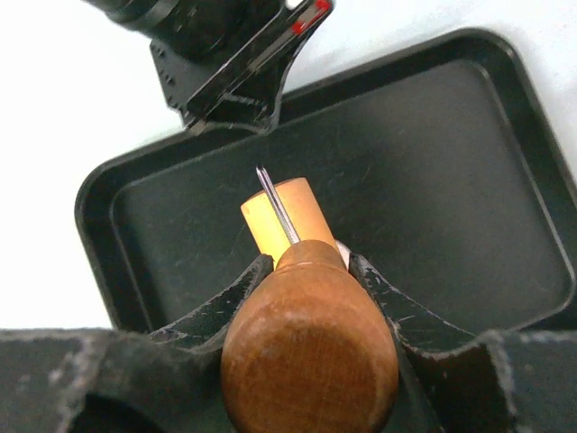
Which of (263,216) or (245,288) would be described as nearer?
(245,288)

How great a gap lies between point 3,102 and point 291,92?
0.224 meters

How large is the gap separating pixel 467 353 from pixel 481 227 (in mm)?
280

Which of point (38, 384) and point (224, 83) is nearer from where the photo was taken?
point (38, 384)

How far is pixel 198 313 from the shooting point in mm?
92

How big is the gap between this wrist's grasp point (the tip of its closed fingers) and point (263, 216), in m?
0.058

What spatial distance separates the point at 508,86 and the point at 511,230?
0.112 metres

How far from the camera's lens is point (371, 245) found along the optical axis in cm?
29.1

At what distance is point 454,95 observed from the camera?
29.8 centimetres

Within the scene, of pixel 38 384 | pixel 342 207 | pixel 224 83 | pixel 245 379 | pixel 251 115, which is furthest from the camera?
pixel 342 207

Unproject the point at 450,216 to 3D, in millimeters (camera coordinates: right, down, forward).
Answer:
(125, 0, 291)

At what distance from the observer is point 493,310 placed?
28.4 centimetres

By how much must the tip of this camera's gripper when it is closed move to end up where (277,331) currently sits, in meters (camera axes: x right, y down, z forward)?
(-0.011, 0.001, -0.086)

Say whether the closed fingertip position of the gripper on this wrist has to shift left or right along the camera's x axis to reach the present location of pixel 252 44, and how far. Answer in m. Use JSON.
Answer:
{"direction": "left", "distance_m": 0.026}

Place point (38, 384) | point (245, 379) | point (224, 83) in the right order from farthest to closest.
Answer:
1. point (224, 83)
2. point (245, 379)
3. point (38, 384)

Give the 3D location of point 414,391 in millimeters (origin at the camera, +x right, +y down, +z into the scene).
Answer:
(20, 27, 59)

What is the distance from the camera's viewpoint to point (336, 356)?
2.43 inches

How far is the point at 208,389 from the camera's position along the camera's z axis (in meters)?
0.062

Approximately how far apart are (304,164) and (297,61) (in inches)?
3.24

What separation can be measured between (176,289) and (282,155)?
0.422 feet

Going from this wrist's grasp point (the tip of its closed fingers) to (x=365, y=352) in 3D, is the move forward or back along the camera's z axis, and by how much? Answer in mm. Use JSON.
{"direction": "back", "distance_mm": 87}

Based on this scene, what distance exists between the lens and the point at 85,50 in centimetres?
31.2

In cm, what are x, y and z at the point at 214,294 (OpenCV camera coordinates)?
(-5.5, 5.8, 29.4)

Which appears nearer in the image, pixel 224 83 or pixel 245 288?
pixel 245 288

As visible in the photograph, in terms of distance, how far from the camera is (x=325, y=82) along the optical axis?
0.281m

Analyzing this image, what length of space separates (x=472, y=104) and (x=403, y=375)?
0.946ft

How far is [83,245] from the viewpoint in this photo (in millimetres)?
280
